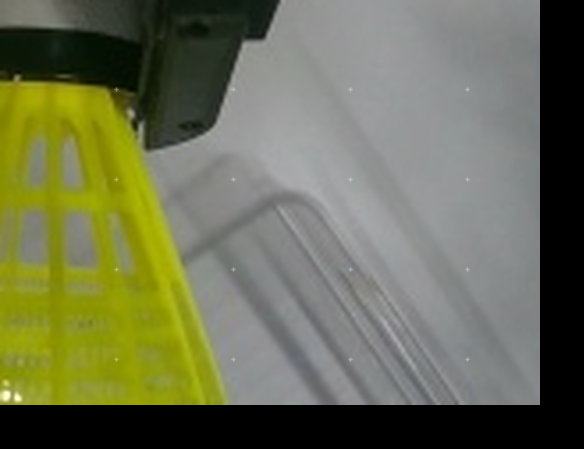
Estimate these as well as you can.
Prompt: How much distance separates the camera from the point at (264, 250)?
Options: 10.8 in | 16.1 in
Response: 10.8 in

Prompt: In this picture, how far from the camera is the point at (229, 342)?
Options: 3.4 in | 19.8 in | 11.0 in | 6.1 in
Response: 11.0 in

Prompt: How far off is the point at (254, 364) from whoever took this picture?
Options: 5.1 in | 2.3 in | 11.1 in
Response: 11.1 in

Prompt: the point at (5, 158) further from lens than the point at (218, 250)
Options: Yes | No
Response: No

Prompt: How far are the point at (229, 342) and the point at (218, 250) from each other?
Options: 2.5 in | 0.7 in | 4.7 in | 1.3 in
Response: 1.3 in

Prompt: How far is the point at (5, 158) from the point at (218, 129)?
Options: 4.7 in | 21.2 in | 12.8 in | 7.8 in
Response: 7.8 in

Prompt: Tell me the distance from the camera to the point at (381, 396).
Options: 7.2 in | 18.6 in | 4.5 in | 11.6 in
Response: 11.6 in

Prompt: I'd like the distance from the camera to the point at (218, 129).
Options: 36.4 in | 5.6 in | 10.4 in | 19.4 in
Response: 10.4 in

